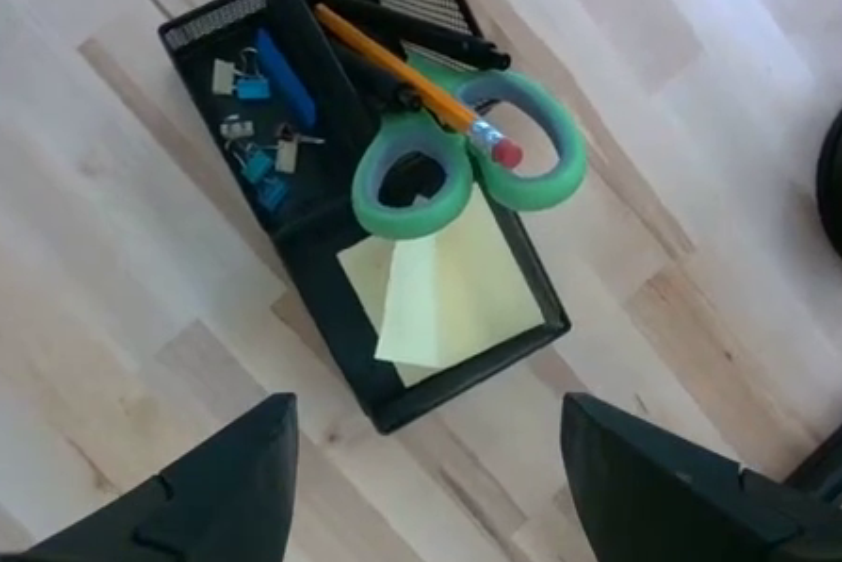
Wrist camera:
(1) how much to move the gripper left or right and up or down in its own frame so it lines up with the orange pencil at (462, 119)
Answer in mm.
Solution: right 12 millimetres; up 45 millimetres
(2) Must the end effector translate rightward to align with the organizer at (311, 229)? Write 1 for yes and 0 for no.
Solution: 0
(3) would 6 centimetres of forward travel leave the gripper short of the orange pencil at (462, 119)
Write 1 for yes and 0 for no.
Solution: 1
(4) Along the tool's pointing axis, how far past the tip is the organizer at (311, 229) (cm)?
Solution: around 20.4 centimetres
